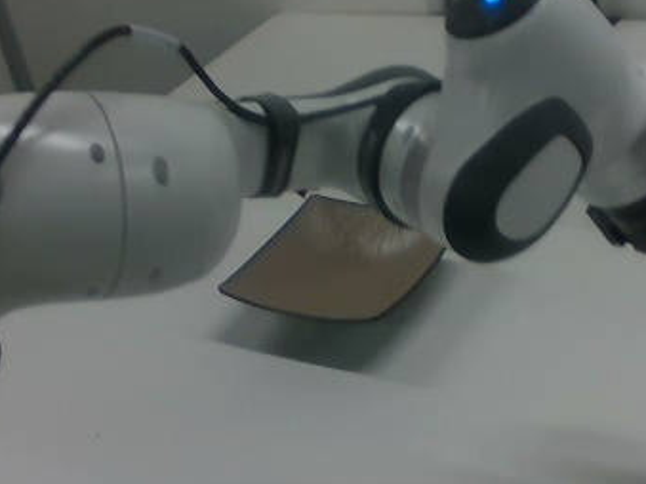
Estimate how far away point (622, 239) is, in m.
0.926
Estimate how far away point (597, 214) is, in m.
0.897
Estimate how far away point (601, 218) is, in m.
0.903
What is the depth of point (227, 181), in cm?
59.9
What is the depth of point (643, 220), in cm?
81.2
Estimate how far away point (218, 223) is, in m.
0.596
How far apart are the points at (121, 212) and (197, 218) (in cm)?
3.8
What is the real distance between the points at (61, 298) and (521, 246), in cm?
29.0
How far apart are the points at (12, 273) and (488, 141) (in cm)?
29.2
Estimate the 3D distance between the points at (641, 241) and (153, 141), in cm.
45.9
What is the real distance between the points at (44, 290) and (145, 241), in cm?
5.6
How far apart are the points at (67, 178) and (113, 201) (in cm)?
2.5
